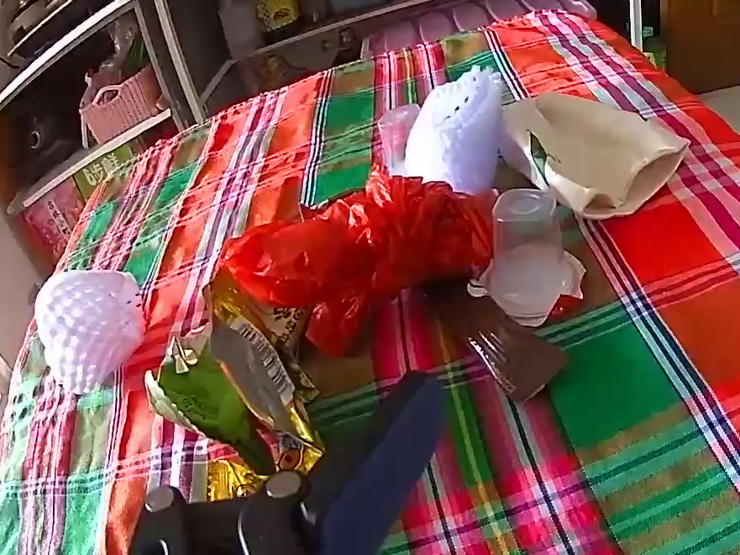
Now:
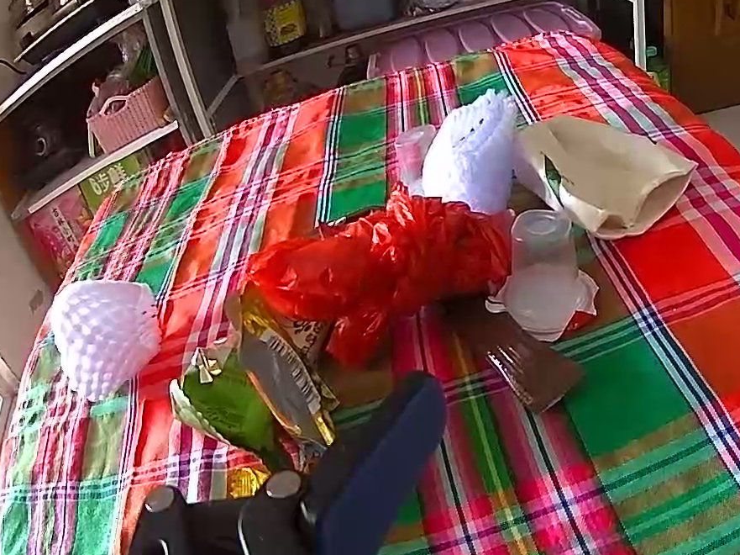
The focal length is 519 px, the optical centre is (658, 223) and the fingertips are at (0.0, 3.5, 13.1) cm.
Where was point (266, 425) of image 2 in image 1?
[241, 416]
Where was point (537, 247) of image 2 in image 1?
[520, 228]
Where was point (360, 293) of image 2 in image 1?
[337, 277]
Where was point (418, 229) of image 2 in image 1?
[396, 211]
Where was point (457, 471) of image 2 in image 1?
[436, 463]
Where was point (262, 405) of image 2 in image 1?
[235, 395]
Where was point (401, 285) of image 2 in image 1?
[379, 269]
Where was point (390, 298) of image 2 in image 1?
[369, 283]
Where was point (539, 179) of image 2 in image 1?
[525, 158]
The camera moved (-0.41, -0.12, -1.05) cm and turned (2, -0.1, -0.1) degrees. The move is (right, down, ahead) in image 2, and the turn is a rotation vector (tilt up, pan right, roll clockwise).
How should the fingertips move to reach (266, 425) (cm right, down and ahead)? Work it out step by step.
In image 1: (241, 416)
Lens distortion: too large to triangulate
Depth ≈ 13.6 cm
Right of the camera ≈ -14.1 cm
Down from the camera ≈ 7.2 cm
From the fingertips = (right, down, depth) − fingertips = (-14.1, 7.2, 13.6) − (0.0, 3.5, 13.1) = (-14.1, 3.7, 0.5) cm
Between the fingers? no
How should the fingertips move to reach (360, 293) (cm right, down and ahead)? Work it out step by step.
In image 1: (337, 277)
Lens distortion: too large to triangulate
Depth ≈ 17.9 cm
Right of the camera ≈ -11.7 cm
Down from the camera ≈ 2.7 cm
From the fingertips = (right, down, depth) − fingertips = (-11.7, 2.7, 17.9) − (0.0, 3.5, 13.1) = (-11.7, -0.8, 4.8) cm
Between the fingers? no
